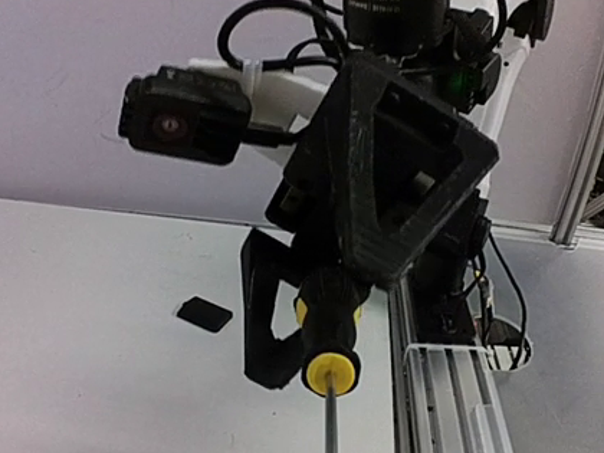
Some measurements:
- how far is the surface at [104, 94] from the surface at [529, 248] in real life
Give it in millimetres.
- 720 mm
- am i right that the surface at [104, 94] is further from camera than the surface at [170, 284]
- yes
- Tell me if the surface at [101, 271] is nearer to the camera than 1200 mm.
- yes
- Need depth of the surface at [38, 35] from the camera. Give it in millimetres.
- 672 mm
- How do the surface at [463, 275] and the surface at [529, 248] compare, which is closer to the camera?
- the surface at [463, 275]
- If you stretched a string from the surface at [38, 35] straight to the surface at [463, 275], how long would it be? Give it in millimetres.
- 742 mm
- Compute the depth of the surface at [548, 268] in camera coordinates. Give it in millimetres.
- 679 mm
